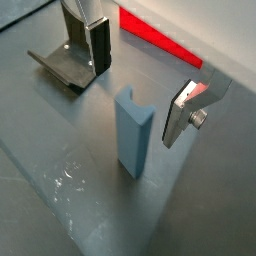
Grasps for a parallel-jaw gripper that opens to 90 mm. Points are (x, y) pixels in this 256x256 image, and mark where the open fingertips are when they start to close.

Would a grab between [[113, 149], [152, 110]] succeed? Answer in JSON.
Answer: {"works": true}

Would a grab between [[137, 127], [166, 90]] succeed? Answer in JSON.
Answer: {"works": false, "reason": "finger_hits_object"}

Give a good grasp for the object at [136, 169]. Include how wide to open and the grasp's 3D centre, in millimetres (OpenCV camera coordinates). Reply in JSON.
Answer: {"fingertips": [[103, 106], [161, 160]], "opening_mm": 87, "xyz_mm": [6, 2, 179]}

